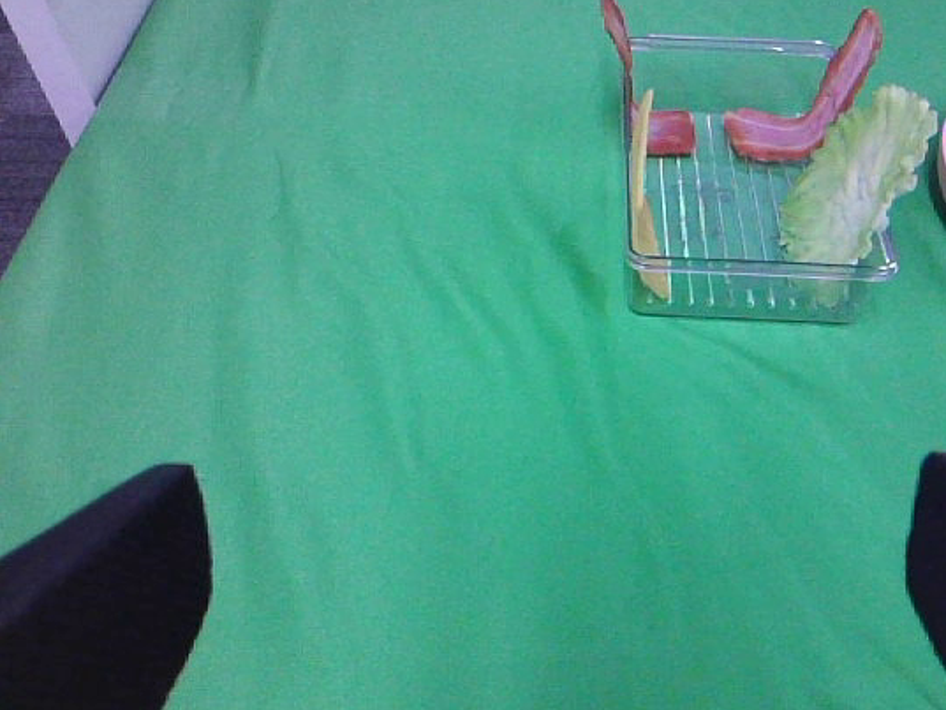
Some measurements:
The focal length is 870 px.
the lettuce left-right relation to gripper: right
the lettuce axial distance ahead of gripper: 35 cm
